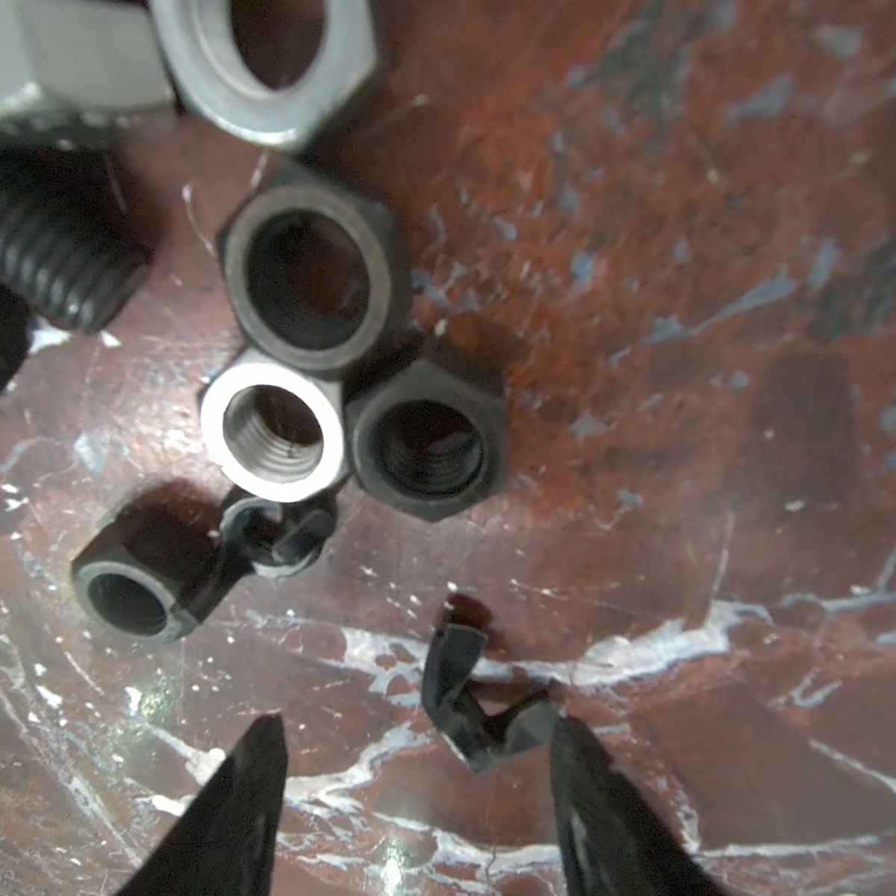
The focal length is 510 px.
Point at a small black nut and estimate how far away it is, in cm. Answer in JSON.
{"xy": [427, 424], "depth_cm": 8.8}
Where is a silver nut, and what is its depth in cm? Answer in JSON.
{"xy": [49, 72], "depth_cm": 5.0}
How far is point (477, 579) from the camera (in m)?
0.10
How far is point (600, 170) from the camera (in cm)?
6.7
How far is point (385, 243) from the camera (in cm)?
6.2
